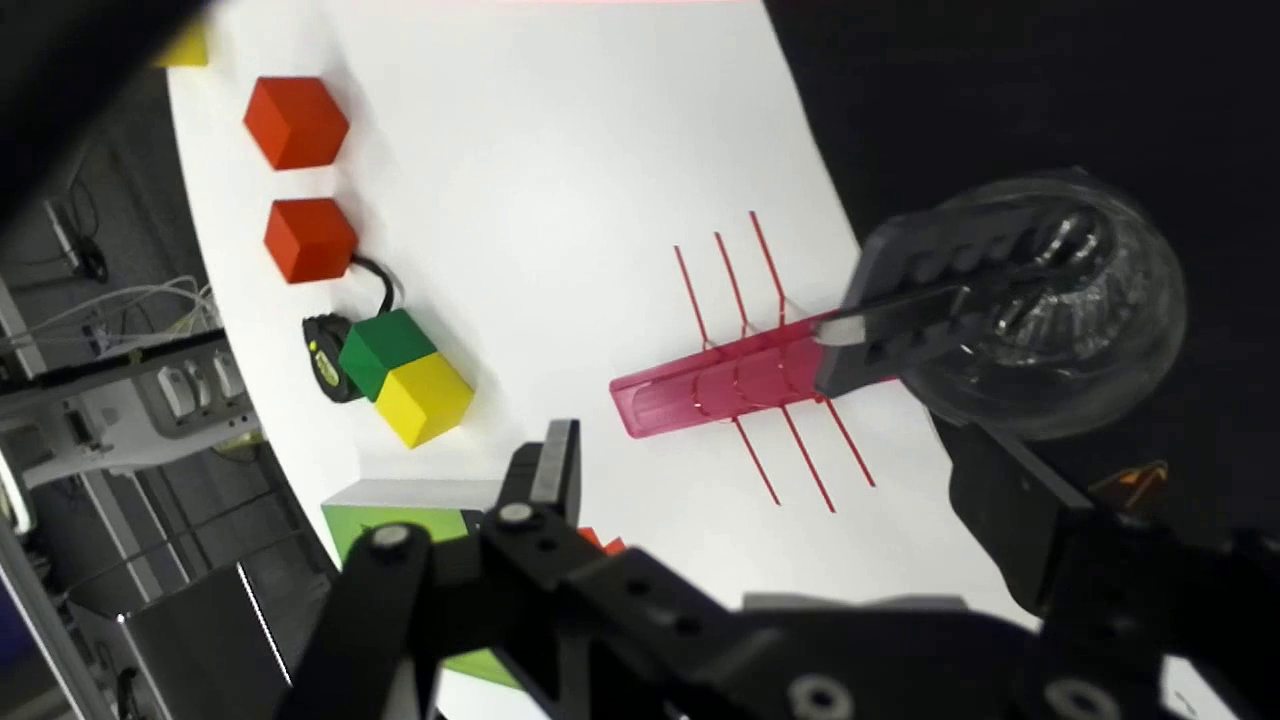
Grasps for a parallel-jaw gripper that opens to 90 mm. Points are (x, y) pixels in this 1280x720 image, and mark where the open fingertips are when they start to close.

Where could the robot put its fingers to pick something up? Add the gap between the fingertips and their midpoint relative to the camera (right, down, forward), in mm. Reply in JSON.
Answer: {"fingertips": [[283, 69], [324, 176]], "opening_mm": 84, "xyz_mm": [-255, -185, 538]}

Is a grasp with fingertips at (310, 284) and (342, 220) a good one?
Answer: Yes

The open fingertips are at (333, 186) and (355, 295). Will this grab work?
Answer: No

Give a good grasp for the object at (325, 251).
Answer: [[297, 184], [319, 288]]

